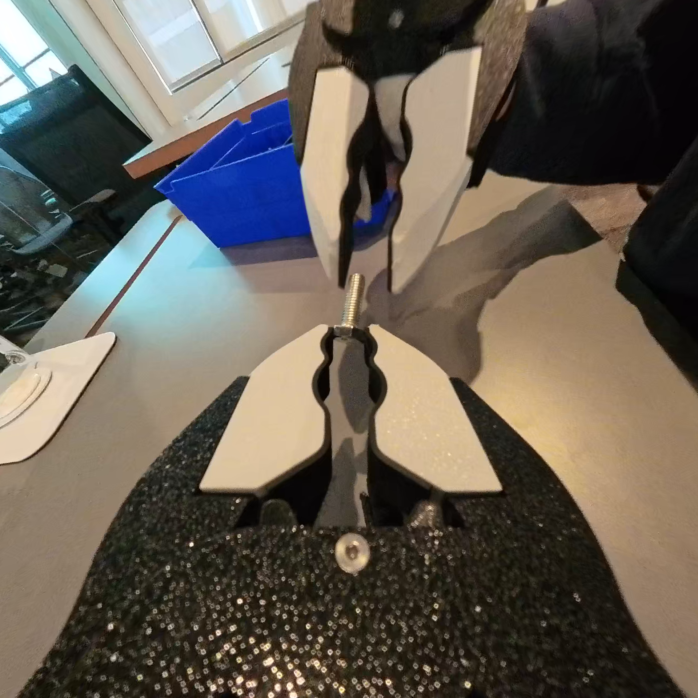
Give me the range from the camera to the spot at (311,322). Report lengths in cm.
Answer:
~27.3cm
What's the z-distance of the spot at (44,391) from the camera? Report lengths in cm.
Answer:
~35.5cm
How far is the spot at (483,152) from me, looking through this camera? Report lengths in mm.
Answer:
~114mm
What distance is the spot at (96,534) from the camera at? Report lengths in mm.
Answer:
~212mm
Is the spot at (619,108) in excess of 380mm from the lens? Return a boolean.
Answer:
false
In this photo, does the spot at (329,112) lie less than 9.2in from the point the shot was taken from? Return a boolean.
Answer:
true
